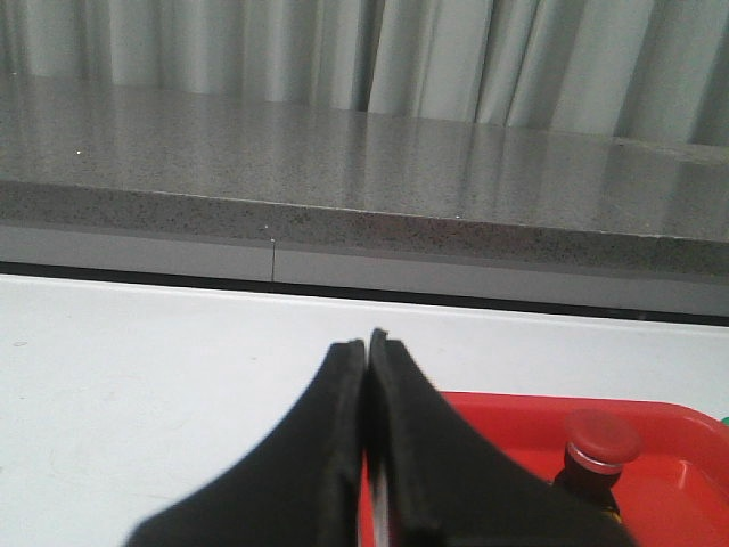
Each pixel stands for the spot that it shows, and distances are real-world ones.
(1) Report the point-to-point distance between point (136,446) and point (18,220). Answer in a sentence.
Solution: A string stretched from point (136,446) to point (18,220) would measure 29.6 cm.
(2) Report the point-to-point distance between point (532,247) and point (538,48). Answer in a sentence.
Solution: A string stretched from point (532,247) to point (538,48) would measure 61.2 cm.
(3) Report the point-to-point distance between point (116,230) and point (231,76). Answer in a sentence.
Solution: A string stretched from point (116,230) to point (231,76) would measure 60.1 cm.
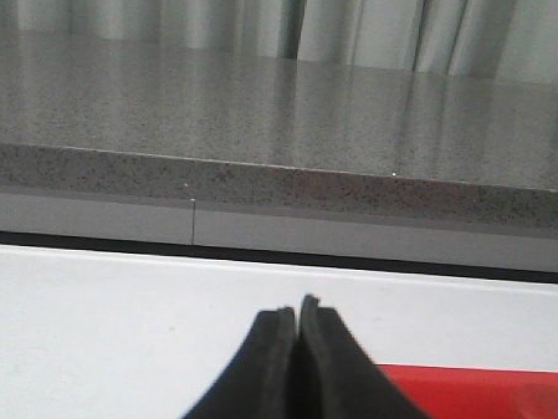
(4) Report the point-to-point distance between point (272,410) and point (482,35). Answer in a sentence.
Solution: A string stretched from point (272,410) to point (482,35) would measure 108.7 cm.
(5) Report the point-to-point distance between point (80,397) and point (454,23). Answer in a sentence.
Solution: A string stretched from point (80,397) to point (454,23) would measure 89.6 cm.
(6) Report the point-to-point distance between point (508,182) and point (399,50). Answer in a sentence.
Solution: A string stretched from point (508,182) to point (399,50) would measure 55.5 cm.
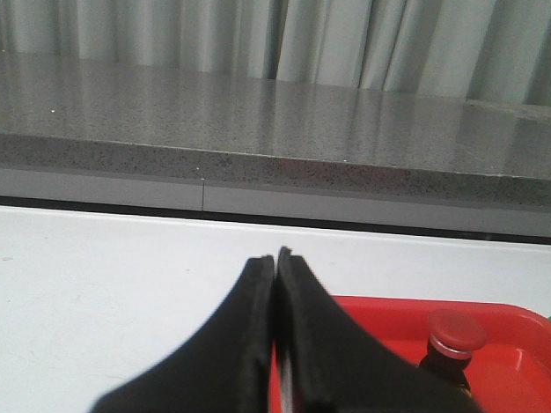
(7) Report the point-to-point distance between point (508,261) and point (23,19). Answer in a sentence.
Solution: A string stretched from point (508,261) to point (23,19) would measure 110.3 cm.
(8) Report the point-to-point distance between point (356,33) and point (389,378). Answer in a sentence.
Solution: A string stretched from point (356,33) to point (389,378) would measure 104.6 cm.
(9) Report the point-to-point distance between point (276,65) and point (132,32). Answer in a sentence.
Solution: A string stretched from point (276,65) to point (132,32) would measure 35.2 cm.
